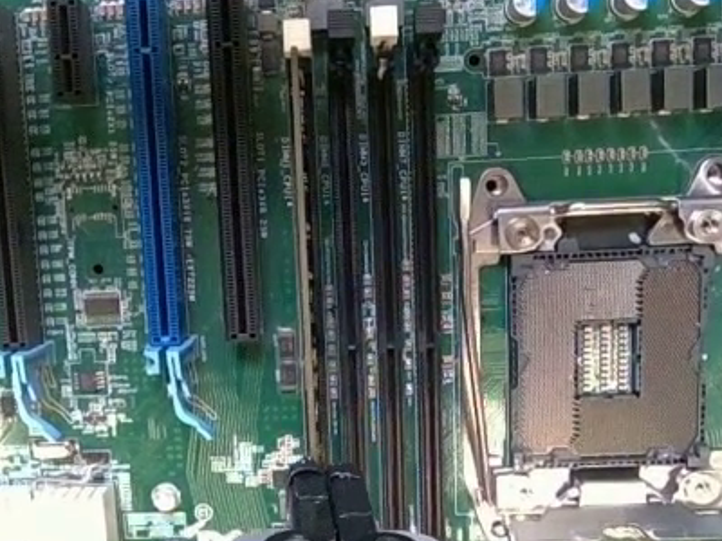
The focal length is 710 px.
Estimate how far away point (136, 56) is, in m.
0.18
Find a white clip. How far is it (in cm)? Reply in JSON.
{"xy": [296, 29], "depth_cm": 16.5}
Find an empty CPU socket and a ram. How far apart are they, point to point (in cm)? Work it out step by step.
Empty CPU socket: pixel (601, 356), depth ~ 18.7 cm
Ram: pixel (305, 260), depth ~ 18.6 cm
Offset in the image plane ~ 8.2 cm
Depth offset = 18.7 - 18.6 = 0.1 cm
Distance = sqrt(offset in the image plane**2 + depth offset**2) = sqrt(8.2**2 + 0.1**2) = 8.2 cm
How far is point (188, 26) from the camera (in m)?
0.18
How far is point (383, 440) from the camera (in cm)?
19.2
